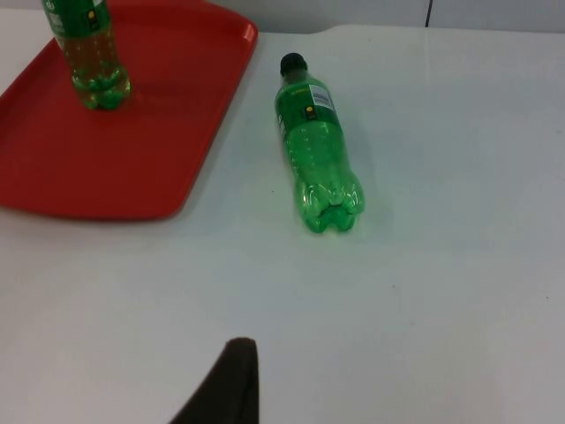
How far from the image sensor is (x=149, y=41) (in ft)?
2.303

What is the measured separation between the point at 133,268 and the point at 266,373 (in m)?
0.156

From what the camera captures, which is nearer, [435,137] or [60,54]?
[435,137]

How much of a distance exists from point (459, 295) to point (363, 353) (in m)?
0.099

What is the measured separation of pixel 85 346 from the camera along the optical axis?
429 millimetres

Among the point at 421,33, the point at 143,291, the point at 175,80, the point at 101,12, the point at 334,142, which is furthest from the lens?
the point at 421,33

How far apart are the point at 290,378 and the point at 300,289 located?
80 mm

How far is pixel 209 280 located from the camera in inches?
18.33

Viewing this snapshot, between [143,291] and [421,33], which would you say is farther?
[421,33]

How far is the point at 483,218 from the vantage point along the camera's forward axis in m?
0.501

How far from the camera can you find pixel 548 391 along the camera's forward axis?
39.5 cm

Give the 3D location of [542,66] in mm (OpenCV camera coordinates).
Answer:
(311, -192, 647)

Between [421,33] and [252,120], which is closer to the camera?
[252,120]

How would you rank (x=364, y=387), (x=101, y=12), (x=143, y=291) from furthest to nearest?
(x=101, y=12) > (x=143, y=291) > (x=364, y=387)

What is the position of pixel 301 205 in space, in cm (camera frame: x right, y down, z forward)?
(1.8, -2.0, 48.1)

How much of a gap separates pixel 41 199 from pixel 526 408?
1.501ft

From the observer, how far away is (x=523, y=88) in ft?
2.039

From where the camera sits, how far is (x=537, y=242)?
482mm

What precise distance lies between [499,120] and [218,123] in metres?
0.305

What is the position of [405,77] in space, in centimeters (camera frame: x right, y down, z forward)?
(14.7, -17.9, 64.3)

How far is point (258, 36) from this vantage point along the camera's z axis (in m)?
0.706

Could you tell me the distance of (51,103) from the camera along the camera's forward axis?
624mm

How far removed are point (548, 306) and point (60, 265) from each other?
41.6cm
